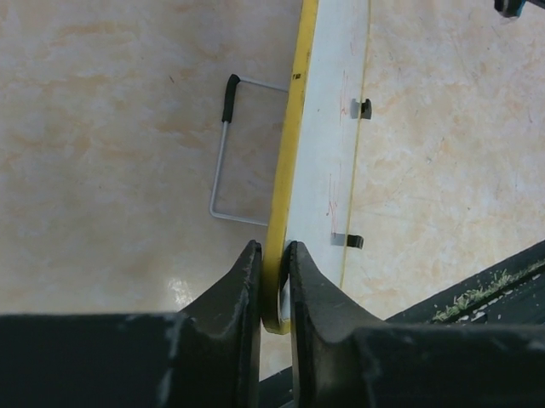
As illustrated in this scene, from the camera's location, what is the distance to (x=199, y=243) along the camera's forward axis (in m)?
0.362

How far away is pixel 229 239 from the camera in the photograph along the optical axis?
0.374m

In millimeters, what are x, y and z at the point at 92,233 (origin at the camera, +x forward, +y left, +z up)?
(328, 161, -26)

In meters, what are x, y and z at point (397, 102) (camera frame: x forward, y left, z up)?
(0.476, -0.162, 0.132)

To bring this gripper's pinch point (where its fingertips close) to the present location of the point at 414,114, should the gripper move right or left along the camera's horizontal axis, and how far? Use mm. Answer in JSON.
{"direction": "right", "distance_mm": 186}

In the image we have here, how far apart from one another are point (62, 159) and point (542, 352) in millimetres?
367

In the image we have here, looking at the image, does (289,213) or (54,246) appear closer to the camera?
(289,213)

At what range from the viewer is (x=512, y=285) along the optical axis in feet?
1.677

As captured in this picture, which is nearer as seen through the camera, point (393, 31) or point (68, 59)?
point (68, 59)

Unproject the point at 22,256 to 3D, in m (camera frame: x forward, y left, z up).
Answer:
(0.307, 0.209, -0.044)

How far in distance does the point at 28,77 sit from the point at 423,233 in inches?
17.95

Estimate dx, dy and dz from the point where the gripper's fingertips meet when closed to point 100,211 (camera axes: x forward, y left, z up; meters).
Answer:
(0.184, 0.157, 0.013)

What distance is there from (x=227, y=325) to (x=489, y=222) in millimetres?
538

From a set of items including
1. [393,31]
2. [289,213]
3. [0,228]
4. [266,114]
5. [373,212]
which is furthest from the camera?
[393,31]

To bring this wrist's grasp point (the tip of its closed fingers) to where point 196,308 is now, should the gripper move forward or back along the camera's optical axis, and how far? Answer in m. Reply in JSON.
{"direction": "back", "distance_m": 0.065}

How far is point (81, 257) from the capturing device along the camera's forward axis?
1.058ft

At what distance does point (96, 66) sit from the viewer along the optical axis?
34.9 centimetres

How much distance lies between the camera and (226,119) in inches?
15.20

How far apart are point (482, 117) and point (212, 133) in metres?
0.401

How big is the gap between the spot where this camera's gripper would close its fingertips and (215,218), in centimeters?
23.0

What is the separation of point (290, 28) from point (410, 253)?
0.309 m

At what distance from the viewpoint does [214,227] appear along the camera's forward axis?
0.370m

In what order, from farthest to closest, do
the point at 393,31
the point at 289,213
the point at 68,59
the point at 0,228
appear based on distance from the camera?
1. the point at 393,31
2. the point at 68,59
3. the point at 0,228
4. the point at 289,213

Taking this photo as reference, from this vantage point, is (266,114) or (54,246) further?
(266,114)

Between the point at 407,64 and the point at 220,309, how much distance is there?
50.1cm

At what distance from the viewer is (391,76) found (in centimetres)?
47.8

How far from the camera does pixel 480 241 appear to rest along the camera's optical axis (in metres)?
0.497
